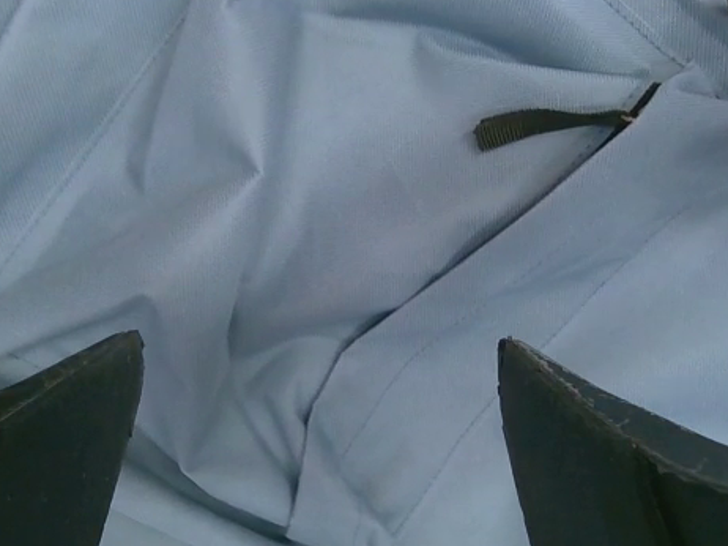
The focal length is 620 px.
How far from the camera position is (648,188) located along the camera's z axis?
20.4 centimetres

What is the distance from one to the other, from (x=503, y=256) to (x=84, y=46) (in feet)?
0.497

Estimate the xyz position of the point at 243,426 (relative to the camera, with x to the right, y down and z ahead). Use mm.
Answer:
(-44, 56, 225)

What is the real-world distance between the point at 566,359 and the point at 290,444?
0.113 metres

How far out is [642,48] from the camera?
0.195 m

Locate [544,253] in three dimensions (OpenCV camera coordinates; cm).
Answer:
(6.2, -0.7, 21.3)

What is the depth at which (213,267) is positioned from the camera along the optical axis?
0.613ft

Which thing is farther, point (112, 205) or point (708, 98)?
point (112, 205)

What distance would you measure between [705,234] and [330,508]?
173mm

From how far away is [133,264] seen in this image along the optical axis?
7.20 inches

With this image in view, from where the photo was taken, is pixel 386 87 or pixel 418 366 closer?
pixel 386 87

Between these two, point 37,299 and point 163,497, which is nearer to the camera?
point 37,299

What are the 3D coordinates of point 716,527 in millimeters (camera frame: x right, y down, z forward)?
(36, 26, 64)

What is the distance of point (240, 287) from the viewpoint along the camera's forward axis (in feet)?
0.707

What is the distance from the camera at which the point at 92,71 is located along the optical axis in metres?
0.192

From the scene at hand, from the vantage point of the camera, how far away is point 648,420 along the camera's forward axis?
0.098m

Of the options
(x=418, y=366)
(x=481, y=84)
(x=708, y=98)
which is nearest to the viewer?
(x=708, y=98)

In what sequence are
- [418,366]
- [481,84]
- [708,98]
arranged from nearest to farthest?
[708,98] < [481,84] < [418,366]

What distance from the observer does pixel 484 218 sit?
0.208 metres

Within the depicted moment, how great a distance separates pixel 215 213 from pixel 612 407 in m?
0.125

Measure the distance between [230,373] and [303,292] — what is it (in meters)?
0.040

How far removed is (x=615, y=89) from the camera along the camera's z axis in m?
0.194
